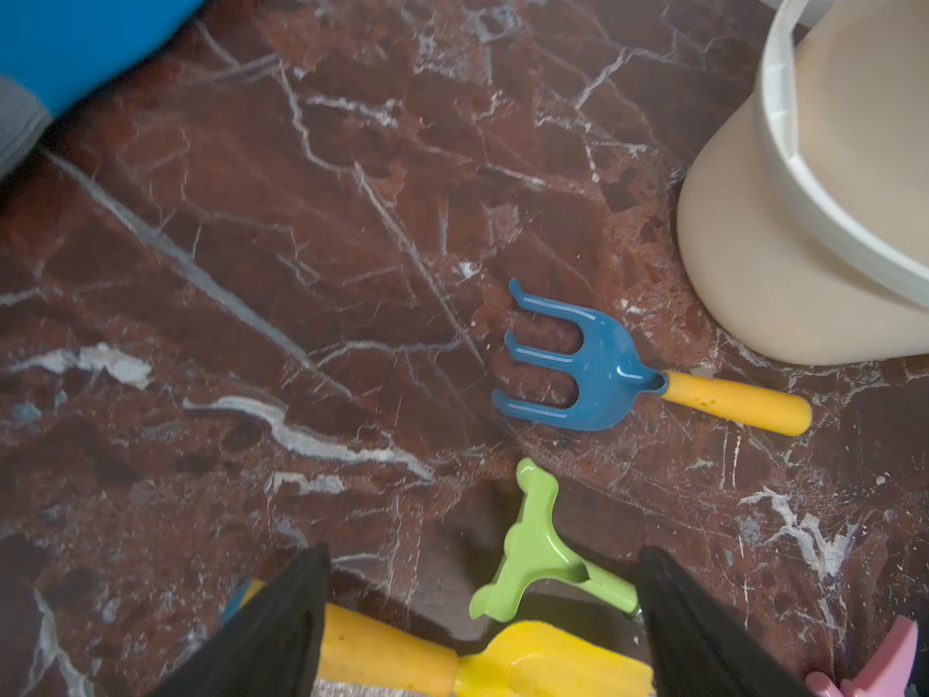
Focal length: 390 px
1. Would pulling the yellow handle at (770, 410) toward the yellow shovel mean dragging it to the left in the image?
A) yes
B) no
A)
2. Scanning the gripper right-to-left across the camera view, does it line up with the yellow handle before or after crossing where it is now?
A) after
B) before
B)
